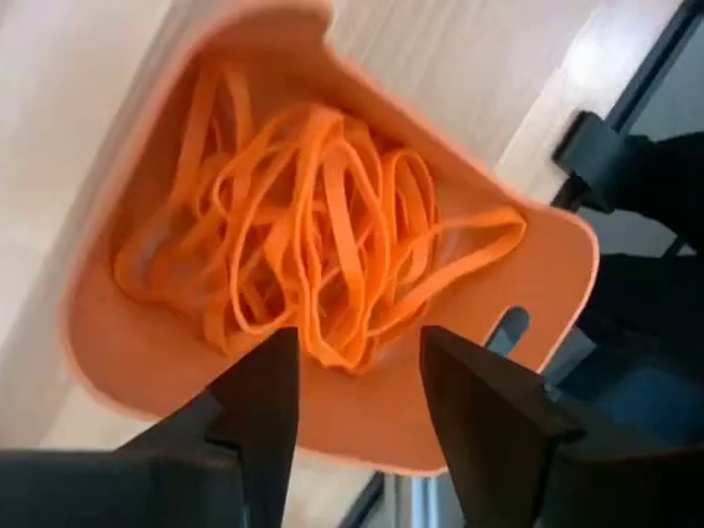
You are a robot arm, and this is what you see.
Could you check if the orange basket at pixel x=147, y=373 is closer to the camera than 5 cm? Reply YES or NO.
NO
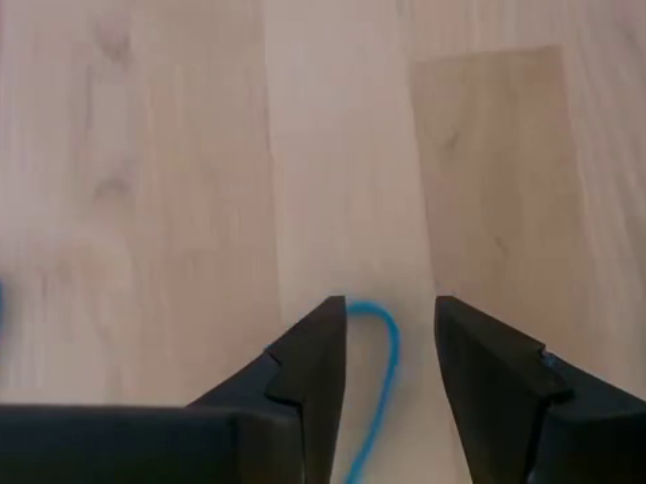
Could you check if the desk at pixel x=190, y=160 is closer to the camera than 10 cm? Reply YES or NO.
NO
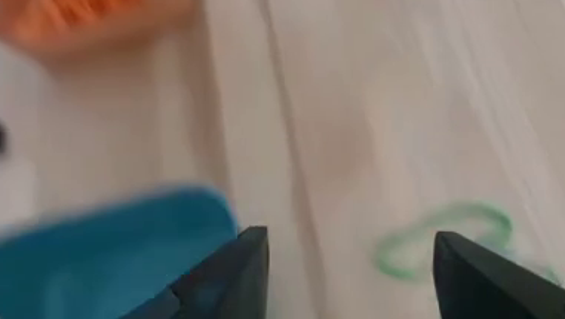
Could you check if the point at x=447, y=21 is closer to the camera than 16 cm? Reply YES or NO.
NO
